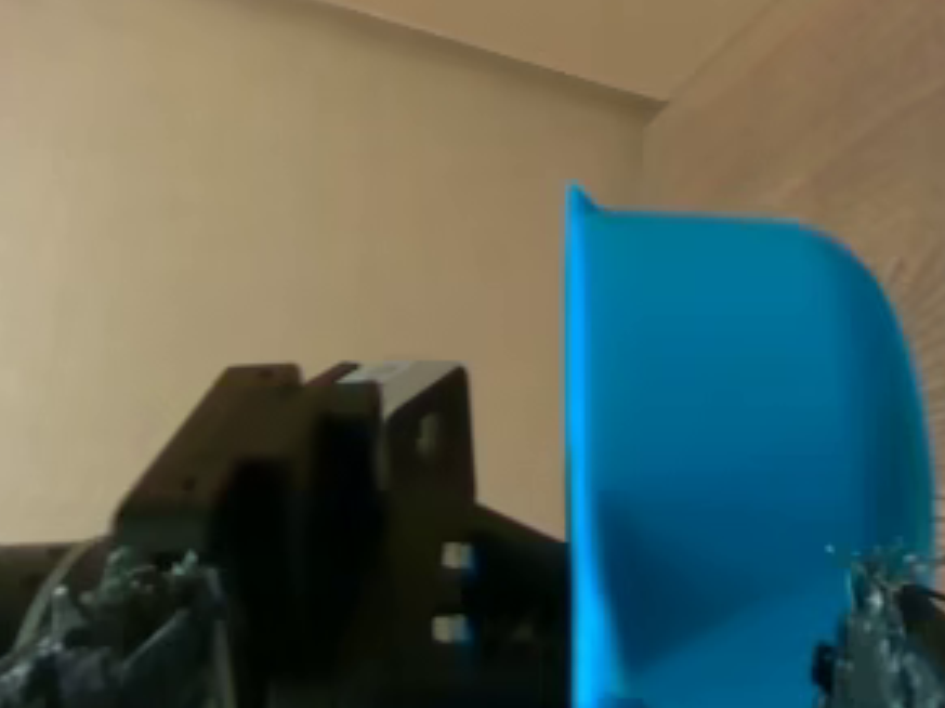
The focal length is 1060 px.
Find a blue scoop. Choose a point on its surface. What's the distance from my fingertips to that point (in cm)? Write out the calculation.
Where the fingertips would meet: at (527, 626), depth ~ 9.5 cm
Blue scoop: at (745, 401), depth ~ 13.0 cm
Forward = object depth - fingertip depth = 13.0 - 9.5 = 3.5 cm
Right of the fingertips ~ 2.7 cm
Down from the fingertips ~ -1.5 cm
Distance = sqrt(forward**2 + right**2 + down**2) = sqrt(3.5**2 + 2.7**2 + (-1.5)**2) = 4.7 cm
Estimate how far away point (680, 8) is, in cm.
81.5
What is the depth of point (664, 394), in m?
0.130
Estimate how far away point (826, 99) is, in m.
0.665
